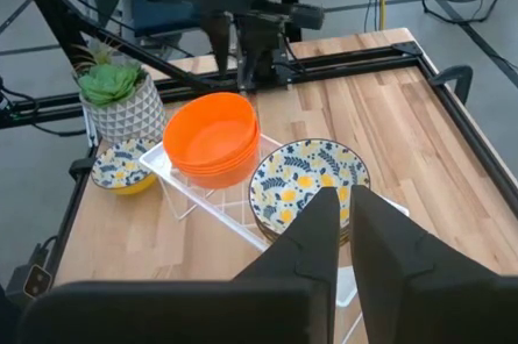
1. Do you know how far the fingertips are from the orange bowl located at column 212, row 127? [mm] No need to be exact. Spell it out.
Four hundred forty-five millimetres
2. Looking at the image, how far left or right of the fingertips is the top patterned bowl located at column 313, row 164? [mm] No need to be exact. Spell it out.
Left: five millimetres
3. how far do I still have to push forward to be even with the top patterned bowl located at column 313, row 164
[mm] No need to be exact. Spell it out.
Two hundred ninety-seven millimetres
